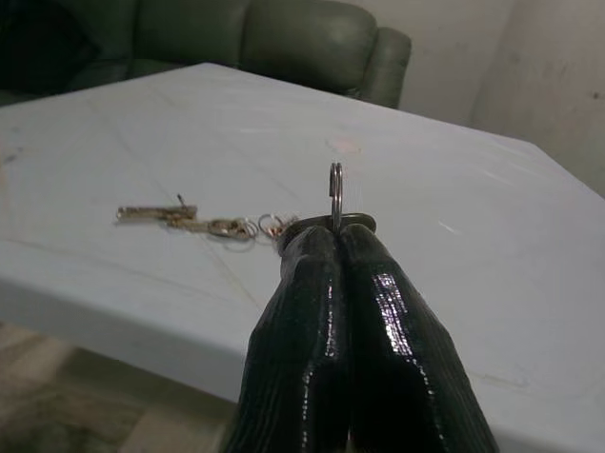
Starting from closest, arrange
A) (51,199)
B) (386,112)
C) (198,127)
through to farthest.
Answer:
(51,199), (198,127), (386,112)

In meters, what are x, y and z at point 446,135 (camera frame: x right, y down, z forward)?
(0.268, -0.170, 0.716)

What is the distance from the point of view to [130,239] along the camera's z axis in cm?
24.1

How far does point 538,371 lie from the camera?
0.21 metres

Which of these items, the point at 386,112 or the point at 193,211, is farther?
the point at 386,112

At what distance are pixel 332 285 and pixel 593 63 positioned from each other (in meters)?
1.15

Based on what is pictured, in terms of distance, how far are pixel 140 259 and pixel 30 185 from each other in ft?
0.41

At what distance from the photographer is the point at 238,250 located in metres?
0.25

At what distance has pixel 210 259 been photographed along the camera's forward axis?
239 mm

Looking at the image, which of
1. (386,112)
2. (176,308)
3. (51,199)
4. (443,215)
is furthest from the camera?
(386,112)

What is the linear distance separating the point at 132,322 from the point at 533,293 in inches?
10.49

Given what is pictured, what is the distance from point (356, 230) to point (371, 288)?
0.081ft

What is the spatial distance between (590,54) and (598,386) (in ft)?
3.37

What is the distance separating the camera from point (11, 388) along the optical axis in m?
0.91

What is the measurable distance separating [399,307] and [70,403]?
1.09 m

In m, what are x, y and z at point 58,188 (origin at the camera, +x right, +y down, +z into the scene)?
(-0.178, -0.027, 0.279)

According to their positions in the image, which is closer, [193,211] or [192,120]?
[193,211]

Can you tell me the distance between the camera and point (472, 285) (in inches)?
10.67

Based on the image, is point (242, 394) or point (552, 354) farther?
point (552, 354)

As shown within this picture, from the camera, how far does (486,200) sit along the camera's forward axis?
1.431 feet

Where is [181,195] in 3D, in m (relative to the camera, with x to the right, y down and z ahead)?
(-0.094, -0.024, 0.299)

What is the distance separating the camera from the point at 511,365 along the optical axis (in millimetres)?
206

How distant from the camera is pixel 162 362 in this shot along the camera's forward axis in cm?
21.3
